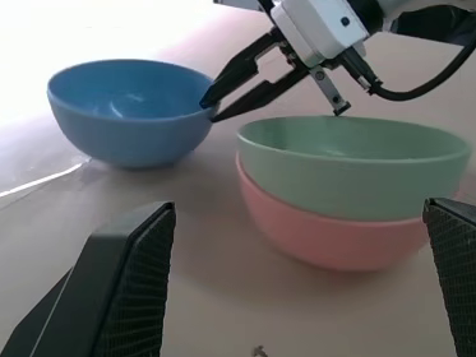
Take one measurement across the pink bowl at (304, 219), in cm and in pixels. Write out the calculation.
Physical size ≈ 9.5 cm
Edge pixels: (244, 198), (408, 255)
Size in the image = sqrt((408 - 244)^2 + (255 - 198)^2) = 174 px
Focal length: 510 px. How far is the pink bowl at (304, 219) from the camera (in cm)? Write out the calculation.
Depth = focal length * physical size / size in the image = 510 * 9.5 / 174 = 27.8 cm
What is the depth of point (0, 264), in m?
0.289
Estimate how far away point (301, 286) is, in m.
0.277
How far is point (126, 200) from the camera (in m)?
0.349
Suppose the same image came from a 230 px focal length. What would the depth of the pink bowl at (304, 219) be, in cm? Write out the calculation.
Depth = focal length * physical size / size in the image = 230 * 9.5 / 174 = 12.6 cm
